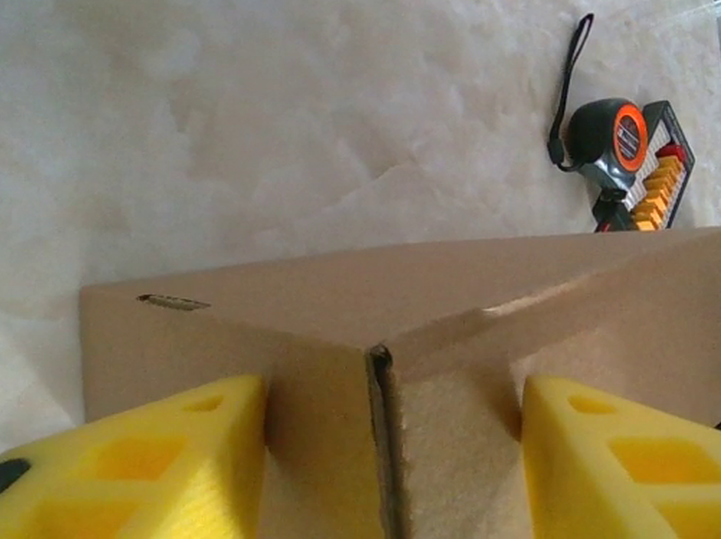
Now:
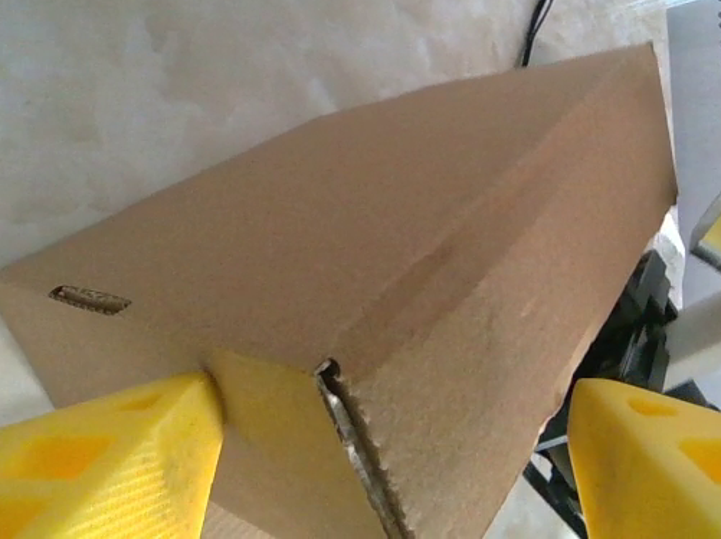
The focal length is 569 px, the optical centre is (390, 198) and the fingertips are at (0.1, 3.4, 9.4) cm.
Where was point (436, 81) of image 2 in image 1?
[471, 129]
